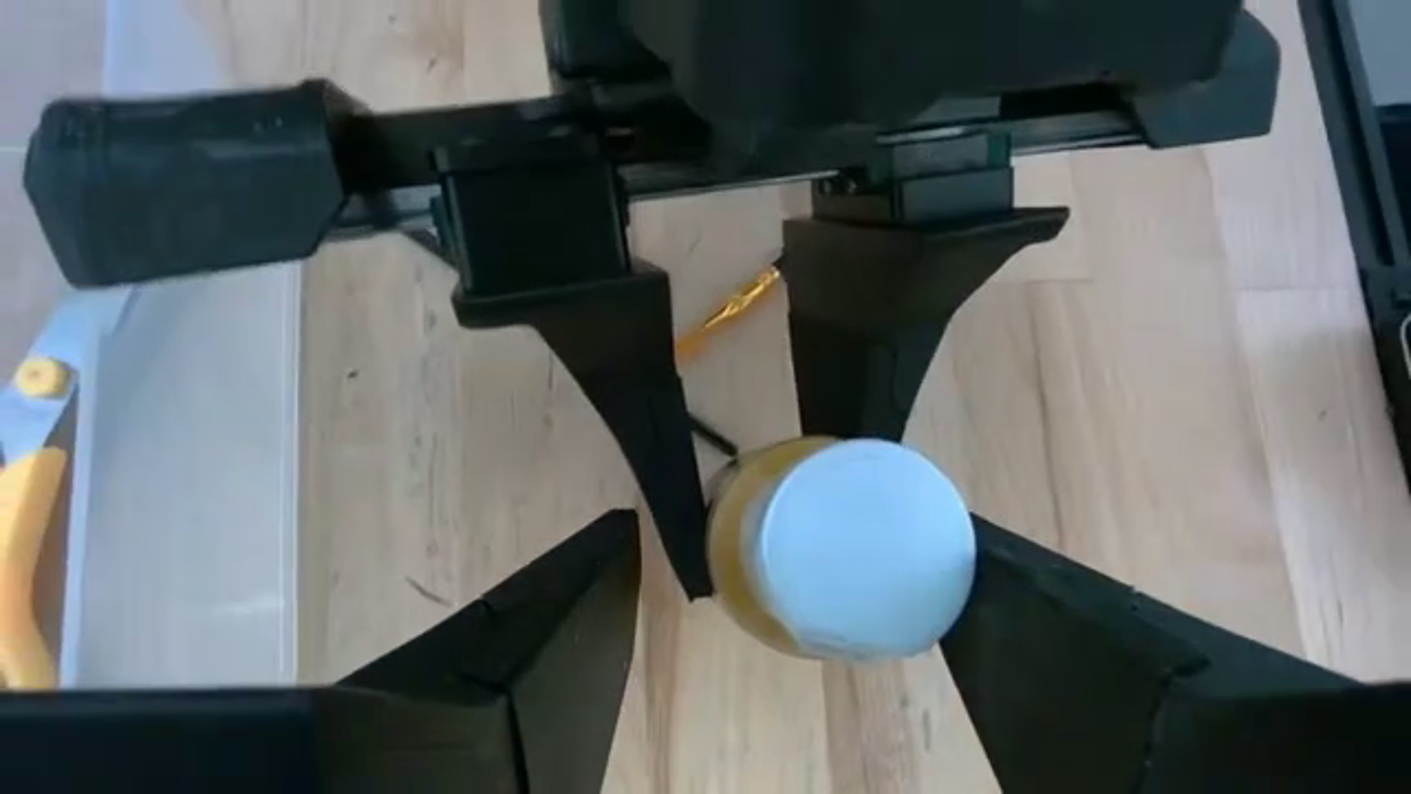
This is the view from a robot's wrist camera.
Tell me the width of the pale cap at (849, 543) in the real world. 28 mm.
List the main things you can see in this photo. black grippers, white-lidded container, scissors, clear bin, gold-coloured connector
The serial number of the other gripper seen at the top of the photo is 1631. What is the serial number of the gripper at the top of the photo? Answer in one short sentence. Its serial number is 1631.
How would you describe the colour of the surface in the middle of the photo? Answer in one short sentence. The surface is a light tan colour.
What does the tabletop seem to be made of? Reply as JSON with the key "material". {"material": "wood"}
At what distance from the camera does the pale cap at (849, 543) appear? 87 mm.
